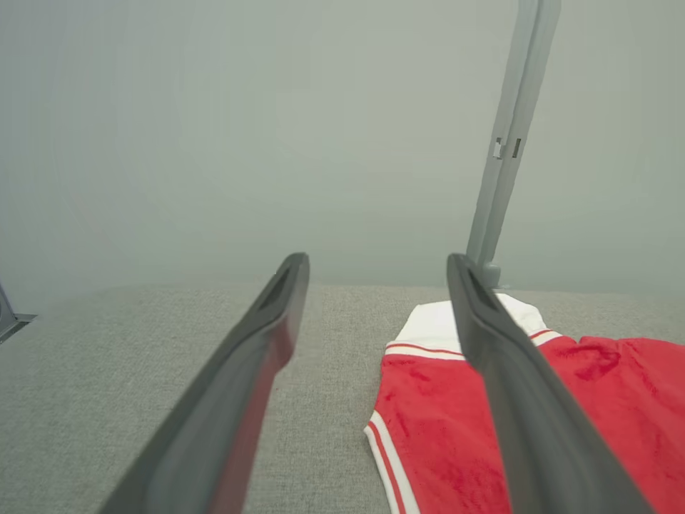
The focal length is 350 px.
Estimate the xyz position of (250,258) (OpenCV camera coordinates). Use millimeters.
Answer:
(-183, 1, 712)

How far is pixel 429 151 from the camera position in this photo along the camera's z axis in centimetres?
60.4

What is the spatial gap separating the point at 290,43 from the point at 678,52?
655 mm

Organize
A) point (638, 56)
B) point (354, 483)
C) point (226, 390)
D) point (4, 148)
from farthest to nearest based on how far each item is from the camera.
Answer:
point (4, 148)
point (638, 56)
point (354, 483)
point (226, 390)

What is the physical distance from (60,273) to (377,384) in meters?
0.768

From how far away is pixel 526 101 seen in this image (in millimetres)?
569

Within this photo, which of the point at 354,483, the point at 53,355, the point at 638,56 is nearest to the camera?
the point at 354,483

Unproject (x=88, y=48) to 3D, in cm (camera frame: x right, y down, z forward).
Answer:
(-39.8, -32.7, 54.4)

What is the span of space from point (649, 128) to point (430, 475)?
2.403 ft

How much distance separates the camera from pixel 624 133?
1.918ft

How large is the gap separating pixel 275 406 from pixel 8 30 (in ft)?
2.348

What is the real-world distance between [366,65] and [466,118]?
0.628 ft

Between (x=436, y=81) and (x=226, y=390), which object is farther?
(x=436, y=81)

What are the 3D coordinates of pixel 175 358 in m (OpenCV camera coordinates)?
(-0.136, 0.083, 0.297)

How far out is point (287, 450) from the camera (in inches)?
8.79

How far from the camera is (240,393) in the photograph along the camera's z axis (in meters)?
0.067

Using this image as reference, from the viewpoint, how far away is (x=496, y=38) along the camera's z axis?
0.520 metres

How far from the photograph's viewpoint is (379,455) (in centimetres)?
21.5

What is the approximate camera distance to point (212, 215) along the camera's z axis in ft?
2.203

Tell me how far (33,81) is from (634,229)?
3.751ft

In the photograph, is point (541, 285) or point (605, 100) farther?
point (541, 285)

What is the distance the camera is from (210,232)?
2.254ft

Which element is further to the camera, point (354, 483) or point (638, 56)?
point (638, 56)
